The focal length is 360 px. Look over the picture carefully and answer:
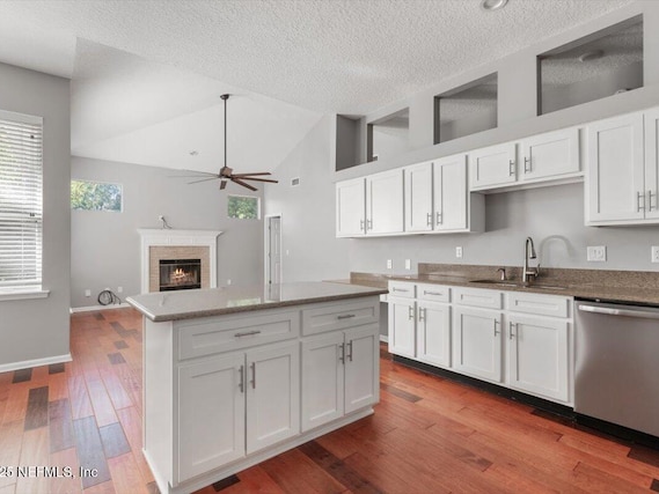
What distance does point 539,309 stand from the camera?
271 centimetres

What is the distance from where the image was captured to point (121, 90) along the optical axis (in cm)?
448

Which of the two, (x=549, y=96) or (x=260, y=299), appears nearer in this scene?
(x=260, y=299)

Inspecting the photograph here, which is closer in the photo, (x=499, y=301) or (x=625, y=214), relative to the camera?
(x=625, y=214)

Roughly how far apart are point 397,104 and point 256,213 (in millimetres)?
5509

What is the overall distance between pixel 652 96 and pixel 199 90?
4876 mm

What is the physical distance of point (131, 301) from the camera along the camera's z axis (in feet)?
6.92

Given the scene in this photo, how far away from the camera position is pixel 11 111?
3678 mm

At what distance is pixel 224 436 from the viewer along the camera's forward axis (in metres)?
1.89

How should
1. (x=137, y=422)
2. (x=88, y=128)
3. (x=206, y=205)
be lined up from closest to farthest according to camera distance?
1. (x=137, y=422)
2. (x=88, y=128)
3. (x=206, y=205)

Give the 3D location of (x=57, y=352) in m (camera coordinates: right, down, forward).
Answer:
(-2.87, 1.11, 3.92)

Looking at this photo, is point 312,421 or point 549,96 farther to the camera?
point 549,96

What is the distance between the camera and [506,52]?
316 cm

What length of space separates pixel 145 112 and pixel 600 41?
18.2ft

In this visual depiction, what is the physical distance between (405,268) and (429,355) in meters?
1.33

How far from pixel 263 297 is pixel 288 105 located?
14.8 feet

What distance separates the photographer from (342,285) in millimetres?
2883

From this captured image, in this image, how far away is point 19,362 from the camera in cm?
372

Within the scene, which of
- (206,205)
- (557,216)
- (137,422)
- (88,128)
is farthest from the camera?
(206,205)

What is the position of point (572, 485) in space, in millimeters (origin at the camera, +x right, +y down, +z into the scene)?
(1274, 1248, 1855)

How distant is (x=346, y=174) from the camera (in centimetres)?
481

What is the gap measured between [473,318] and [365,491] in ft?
5.84

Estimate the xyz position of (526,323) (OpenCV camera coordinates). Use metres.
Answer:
(1.54, 0.60, 2.78)
